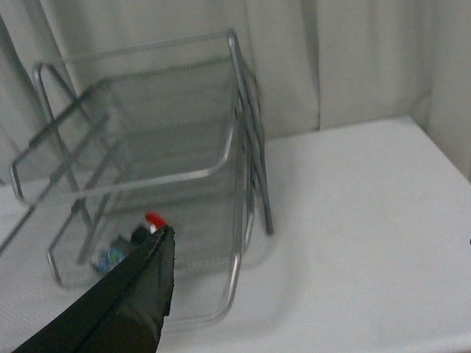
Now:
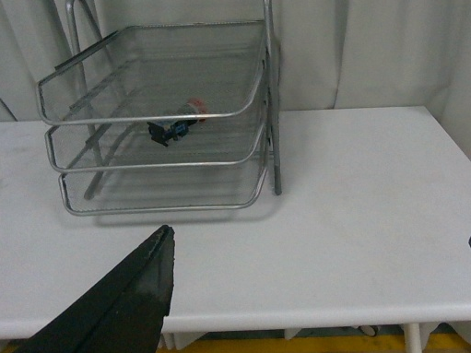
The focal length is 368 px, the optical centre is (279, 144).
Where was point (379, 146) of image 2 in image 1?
[367, 166]
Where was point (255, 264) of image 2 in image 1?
[254, 317]
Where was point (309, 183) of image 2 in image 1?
[300, 218]
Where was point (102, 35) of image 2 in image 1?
[76, 94]
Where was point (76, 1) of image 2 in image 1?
[44, 68]
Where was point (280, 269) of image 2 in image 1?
[279, 319]
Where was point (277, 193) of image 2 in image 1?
[269, 233]
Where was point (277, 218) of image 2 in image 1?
[272, 262]
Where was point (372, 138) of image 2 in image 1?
[360, 159]
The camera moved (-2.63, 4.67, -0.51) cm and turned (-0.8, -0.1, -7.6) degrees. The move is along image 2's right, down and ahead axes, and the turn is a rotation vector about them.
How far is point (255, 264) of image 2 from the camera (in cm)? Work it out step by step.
Match in image 1: (254, 317)
Lens distortion: small
Without the rotation = (254, 317) rotated by (0.8, 0.1, 7.6) degrees = (233, 306)
Shift in y = 306 - 264 = 42 px
Pixels from centre = 306 - 144 = 162 px
Depth = (focal length · move down - pixels from centre · move ahead) / shift = (368 · 4.67 - 162 · (-0.51)) / 42 = (1718.56 - (-82.62)) / 42 = 1801.18 / 42 = 42.9 cm
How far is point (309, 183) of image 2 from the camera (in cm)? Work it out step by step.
Match in image 1: (300, 218)
Lens distortion: small
Without the rotation = (300, 218) rotated by (0.8, 0.1, 7.6) degrees = (291, 215)
Shift in y = 215 - 183 = 32 px
Pixels from centre = 215 - 144 = 71 px
Depth = (focal length · move down - pixels from centre · move ahead) / shift = (368 · 4.67 - 71 · (-0.51)) / 32 = (1718.56 - (-36.21)) / 32 = 1754.77 / 32 = 54.8 cm
